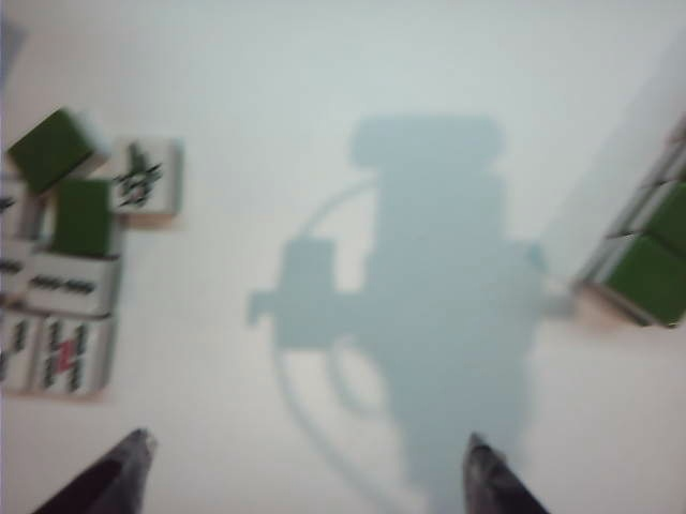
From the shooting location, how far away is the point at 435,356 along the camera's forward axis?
300 millimetres

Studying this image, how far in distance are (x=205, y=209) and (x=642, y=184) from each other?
0.878ft

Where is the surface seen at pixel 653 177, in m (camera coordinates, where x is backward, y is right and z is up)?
(-0.290, 0.178, 0.048)

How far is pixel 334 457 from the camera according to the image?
11.85 inches

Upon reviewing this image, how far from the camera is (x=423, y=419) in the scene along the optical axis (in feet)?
0.984

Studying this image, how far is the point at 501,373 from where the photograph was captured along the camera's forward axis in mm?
299

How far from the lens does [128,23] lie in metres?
0.306

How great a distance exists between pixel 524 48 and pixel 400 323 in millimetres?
185

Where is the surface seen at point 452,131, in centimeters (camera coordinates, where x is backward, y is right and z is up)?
(-30.0, 6.2, 7.8)

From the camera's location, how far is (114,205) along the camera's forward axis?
0.927 ft

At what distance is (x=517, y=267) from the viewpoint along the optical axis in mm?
299

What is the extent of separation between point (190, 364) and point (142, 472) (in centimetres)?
21.9

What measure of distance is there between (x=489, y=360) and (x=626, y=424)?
3.59 inches

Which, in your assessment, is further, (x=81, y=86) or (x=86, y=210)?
(x=81, y=86)

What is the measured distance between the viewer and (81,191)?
0.931 ft

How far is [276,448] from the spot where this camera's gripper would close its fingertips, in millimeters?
225

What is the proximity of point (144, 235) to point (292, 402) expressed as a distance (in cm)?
13.9

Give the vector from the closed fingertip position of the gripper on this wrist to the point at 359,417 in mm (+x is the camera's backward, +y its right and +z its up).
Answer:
(-206, 14, -60)

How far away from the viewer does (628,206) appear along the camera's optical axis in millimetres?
294

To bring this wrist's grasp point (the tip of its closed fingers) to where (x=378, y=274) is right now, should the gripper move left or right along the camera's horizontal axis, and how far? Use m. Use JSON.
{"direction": "right", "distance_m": 0.026}

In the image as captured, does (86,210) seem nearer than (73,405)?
Yes

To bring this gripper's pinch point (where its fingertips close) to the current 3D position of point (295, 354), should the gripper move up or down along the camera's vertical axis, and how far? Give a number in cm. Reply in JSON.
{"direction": "down", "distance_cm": 2.2}

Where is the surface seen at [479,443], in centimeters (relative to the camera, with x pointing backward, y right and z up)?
(-29.9, 7.8, -11.4)

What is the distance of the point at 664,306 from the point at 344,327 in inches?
6.85
